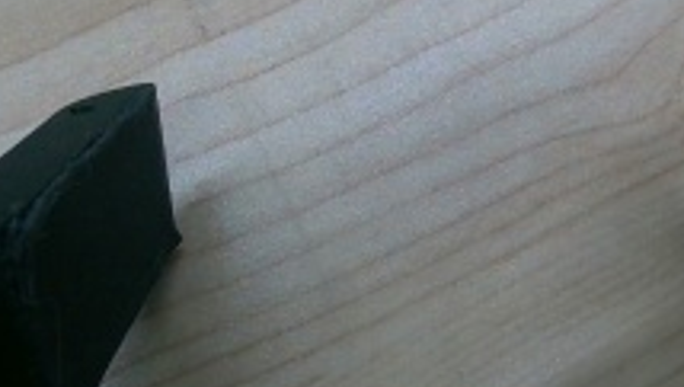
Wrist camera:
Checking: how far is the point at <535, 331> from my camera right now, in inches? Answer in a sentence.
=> Looking through the camera, the point at <535, 331> is about 3.9 in away.
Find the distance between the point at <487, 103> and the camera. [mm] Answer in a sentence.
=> The distance between the lens and the point at <487, 103> is 111 mm.
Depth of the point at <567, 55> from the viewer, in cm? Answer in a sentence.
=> In camera coordinates, the point at <567, 55> has a depth of 11.3 cm.
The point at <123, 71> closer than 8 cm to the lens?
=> No
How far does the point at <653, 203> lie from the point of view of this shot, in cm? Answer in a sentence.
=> Measured from the camera, the point at <653, 203> is 10.3 cm away.
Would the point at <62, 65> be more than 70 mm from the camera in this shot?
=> Yes
